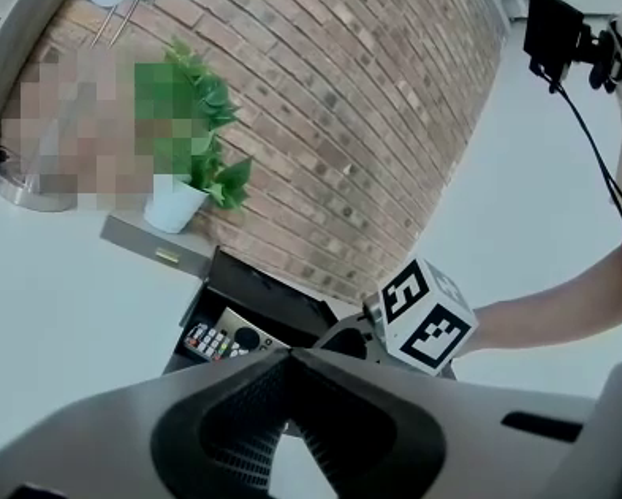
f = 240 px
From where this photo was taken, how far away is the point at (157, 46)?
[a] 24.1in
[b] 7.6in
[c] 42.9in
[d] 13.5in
[d] 13.5in
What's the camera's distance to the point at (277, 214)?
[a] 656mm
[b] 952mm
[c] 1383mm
[a] 656mm
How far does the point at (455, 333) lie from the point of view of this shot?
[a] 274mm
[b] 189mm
[b] 189mm
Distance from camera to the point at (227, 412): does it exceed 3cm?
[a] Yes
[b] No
[a] Yes
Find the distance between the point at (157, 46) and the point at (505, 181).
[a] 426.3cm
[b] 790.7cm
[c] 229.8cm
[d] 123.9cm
[d] 123.9cm
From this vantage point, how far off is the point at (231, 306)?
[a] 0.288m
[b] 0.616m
[a] 0.288m
